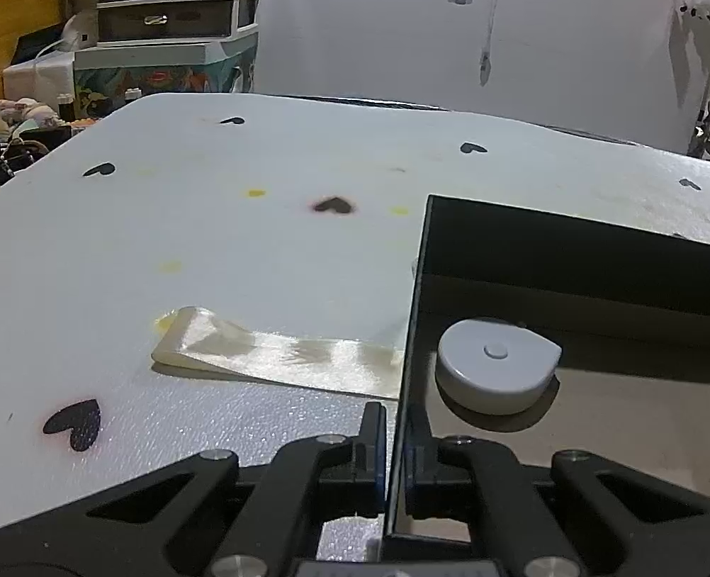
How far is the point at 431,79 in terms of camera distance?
120.9 centimetres

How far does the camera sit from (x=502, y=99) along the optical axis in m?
1.206

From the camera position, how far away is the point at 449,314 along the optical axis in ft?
0.884

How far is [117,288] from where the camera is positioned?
289mm

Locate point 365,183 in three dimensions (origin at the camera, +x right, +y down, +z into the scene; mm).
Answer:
(8, -85, 427)

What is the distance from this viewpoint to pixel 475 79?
1.191m

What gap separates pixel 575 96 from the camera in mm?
1168

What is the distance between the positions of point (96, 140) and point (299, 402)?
0.422 meters

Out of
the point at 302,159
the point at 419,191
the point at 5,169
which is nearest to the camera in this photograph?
the point at 419,191

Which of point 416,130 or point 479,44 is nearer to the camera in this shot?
point 416,130

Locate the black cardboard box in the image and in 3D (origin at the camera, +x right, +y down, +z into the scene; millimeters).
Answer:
(610, 240), at (127, -24, 241)

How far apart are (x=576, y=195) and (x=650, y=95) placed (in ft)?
3.152

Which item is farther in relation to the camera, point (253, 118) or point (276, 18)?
point (276, 18)

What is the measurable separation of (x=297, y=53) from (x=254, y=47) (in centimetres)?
10.9

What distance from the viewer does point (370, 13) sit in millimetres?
1144

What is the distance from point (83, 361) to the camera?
0.238 metres

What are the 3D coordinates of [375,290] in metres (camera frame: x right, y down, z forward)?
(0.011, 0.001, 0.302)

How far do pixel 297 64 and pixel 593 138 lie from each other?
85.7 cm
